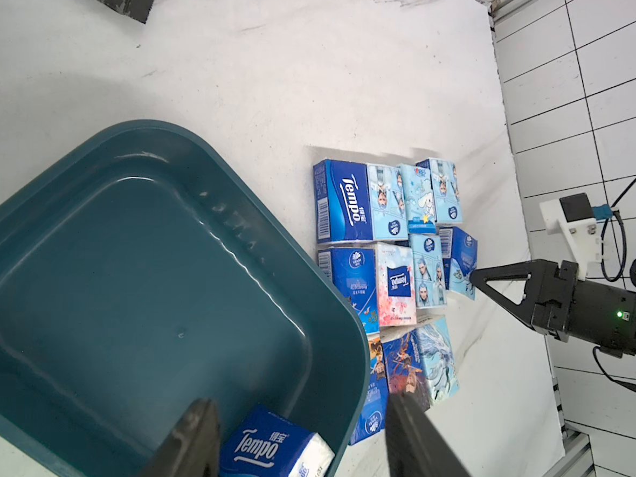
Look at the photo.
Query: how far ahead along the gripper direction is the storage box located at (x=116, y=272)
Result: 14 centimeters
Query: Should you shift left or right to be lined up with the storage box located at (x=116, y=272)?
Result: left
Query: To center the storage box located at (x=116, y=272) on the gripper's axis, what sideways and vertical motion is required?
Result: left 12 centimeters, then down 6 centimeters
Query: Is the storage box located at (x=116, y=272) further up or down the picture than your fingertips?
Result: up
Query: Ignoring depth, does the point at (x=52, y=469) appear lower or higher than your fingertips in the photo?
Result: lower
